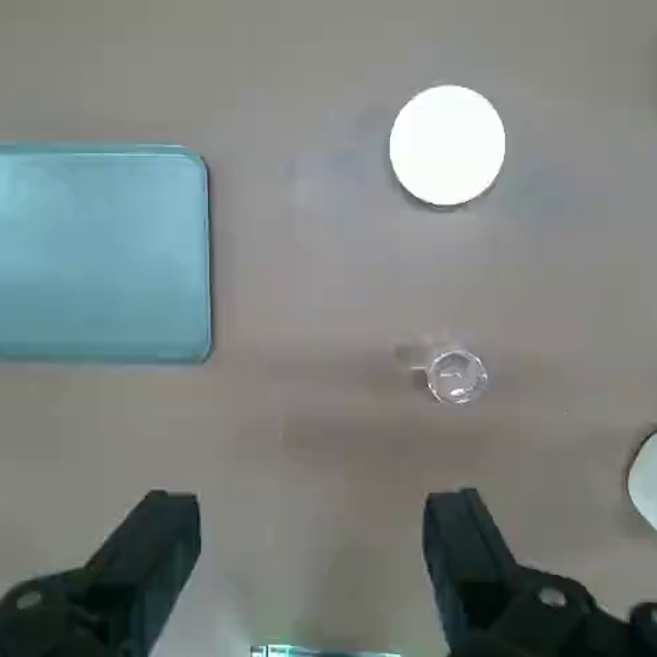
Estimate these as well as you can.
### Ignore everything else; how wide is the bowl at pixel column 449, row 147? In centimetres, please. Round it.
~12 cm

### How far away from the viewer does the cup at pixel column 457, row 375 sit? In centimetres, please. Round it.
~63 cm

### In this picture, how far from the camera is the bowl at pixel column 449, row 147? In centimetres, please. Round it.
~56 cm

